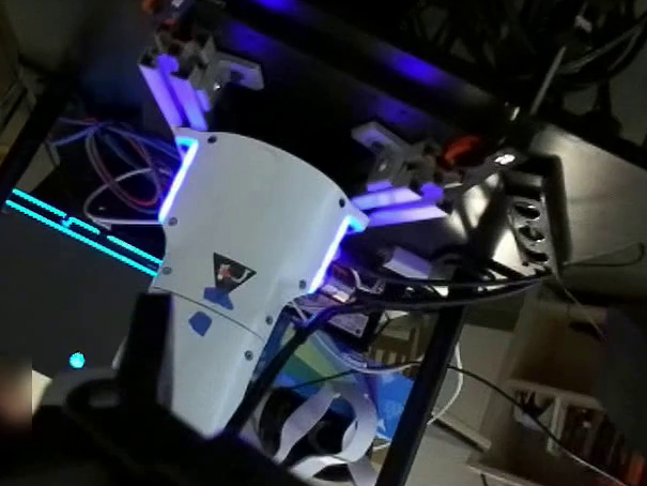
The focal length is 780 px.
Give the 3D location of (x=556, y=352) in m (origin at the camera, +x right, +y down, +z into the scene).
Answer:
(0.845, 0.401, 2.972)

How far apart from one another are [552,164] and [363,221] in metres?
0.174

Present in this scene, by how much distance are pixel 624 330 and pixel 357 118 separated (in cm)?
47.8

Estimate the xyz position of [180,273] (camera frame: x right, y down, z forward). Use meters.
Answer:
(-0.115, 0.024, 0.620)

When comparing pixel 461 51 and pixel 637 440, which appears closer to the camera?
pixel 637 440

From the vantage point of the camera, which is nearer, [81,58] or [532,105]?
[532,105]

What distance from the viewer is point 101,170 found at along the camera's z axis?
3.109 ft

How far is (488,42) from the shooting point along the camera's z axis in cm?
56.4

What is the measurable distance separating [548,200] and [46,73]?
56.3 cm

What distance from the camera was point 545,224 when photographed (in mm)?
660

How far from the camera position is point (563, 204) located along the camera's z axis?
0.646 m

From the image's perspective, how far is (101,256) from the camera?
3.366 feet

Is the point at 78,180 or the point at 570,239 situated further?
the point at 78,180

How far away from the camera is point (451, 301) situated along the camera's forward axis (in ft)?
3.042

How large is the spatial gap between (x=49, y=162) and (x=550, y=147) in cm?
63.7

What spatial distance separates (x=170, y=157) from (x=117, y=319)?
25.8cm

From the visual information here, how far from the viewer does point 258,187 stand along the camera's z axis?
626mm

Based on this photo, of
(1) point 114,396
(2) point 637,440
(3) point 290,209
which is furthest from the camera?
(3) point 290,209

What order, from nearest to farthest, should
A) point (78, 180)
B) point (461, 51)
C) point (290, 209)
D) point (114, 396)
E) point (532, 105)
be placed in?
point (114, 396), point (532, 105), point (461, 51), point (290, 209), point (78, 180)

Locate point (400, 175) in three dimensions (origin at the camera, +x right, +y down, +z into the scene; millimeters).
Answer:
(58, -53, 616)

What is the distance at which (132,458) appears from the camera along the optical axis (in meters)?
0.098

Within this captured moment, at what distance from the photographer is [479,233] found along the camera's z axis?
78.9 cm

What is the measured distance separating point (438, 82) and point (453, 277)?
40.2 centimetres
